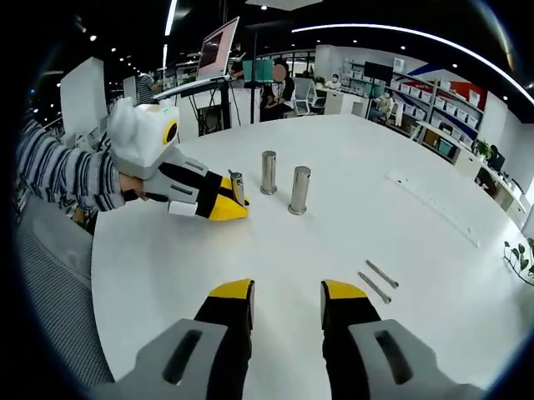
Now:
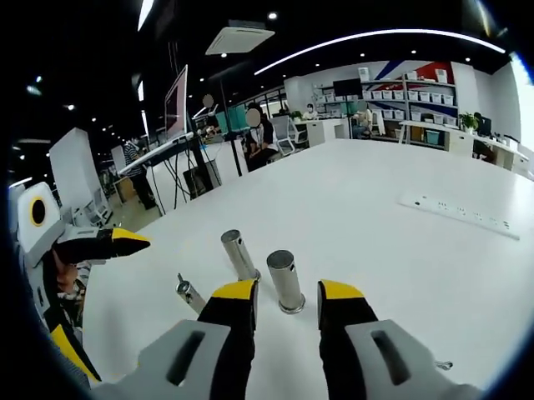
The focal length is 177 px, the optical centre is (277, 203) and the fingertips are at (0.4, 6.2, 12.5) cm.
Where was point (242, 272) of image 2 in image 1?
[266, 183]
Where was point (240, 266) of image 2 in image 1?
[267, 178]
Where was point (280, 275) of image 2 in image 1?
[300, 180]
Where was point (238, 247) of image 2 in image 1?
[271, 162]
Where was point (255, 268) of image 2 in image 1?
[273, 185]
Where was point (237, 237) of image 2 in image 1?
[273, 155]
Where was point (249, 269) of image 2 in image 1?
[272, 181]
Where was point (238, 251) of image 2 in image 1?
[270, 165]
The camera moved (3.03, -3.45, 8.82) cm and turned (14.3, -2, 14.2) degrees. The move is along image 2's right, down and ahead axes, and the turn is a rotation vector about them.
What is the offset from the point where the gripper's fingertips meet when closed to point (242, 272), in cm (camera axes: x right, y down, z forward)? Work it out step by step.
Match in image 1: (266, 183)
Lens distortion: too large to triangulate
Depth by eye ≈ 16.9 cm
Right of the camera ≈ -3.6 cm
Down from the camera ≈ 7.0 cm
From the fingertips = (right, down, depth) - fingertips = (-3.6, 7.0, 16.9) - (0.4, 6.2, 12.5) = (-4.0, 0.8, 4.4) cm
Between the fingers? no
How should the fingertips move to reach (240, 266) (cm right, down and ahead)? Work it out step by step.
Match in image 1: (267, 178)
Lens distortion: too large to triangulate
Depth by eye ≈ 16.5 cm
Right of the camera ≈ -3.6 cm
Down from the camera ≈ 6.2 cm
From the fingertips = (right, down, depth) - fingertips = (-3.6, 6.2, 16.5) - (0.4, 6.2, 12.5) = (-4.0, 0.0, 4.0) cm
Between the fingers? no
